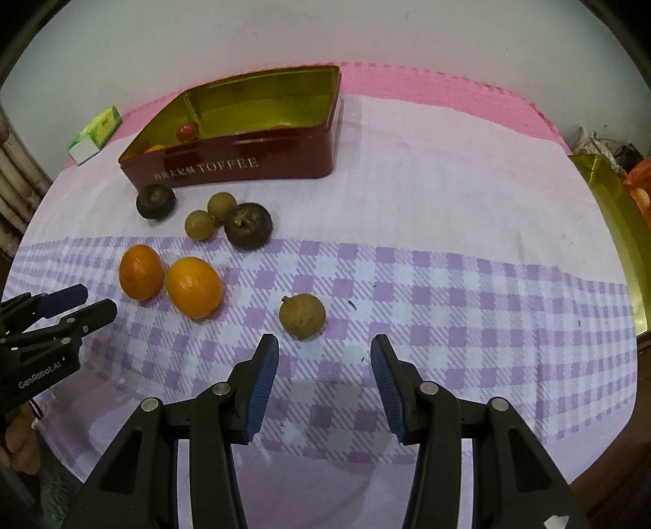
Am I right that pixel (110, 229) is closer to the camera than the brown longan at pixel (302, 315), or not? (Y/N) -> N
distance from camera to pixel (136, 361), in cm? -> Roughly 14.3 cm
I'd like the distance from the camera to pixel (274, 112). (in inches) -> Roughly 10.5 in
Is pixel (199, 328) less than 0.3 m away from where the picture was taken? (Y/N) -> Y
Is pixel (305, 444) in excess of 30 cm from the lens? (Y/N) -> N
